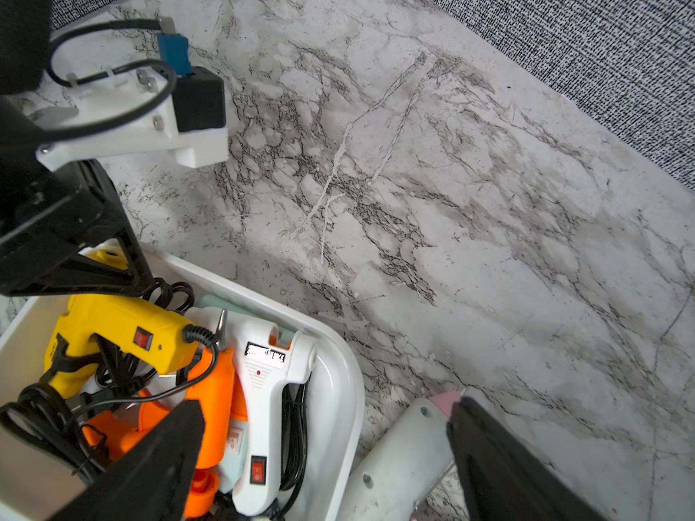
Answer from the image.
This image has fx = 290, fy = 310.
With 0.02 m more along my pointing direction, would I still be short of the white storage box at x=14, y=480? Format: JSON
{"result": true}

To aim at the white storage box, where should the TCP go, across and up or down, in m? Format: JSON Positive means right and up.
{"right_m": -0.202, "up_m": -0.118}

